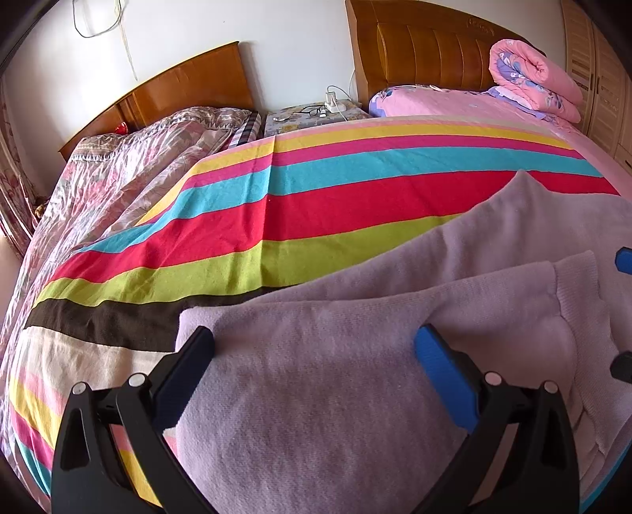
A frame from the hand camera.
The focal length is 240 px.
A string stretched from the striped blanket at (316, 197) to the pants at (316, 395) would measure 17.6cm.
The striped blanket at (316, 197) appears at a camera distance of 22.5cm.
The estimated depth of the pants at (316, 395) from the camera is 9.1cm.
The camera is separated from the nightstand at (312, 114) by 103.5cm.
